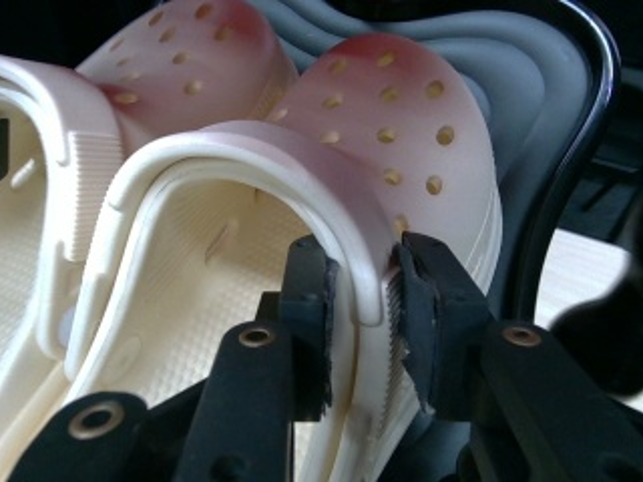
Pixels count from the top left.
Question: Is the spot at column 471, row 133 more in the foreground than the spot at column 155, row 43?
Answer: Yes.

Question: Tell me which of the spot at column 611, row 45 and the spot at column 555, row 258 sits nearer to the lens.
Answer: The spot at column 611, row 45, by the look of it.

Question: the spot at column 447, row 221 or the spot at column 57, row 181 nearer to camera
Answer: The spot at column 57, row 181 is in front.

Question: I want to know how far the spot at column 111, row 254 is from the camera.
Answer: The spot at column 111, row 254 sits about 11.4 cm away.

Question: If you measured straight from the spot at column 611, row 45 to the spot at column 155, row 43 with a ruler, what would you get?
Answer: Estimated: 22.1 cm.

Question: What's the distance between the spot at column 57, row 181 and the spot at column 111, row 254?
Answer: Approximately 2.2 cm.

